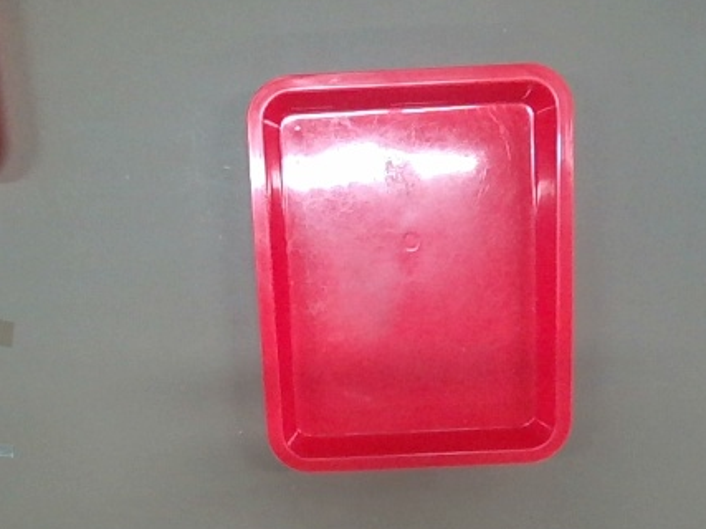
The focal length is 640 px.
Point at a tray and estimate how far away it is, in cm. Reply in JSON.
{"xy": [412, 190], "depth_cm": 54.7}
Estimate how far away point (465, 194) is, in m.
0.547
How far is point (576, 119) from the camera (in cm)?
53.9
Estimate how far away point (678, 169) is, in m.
0.545
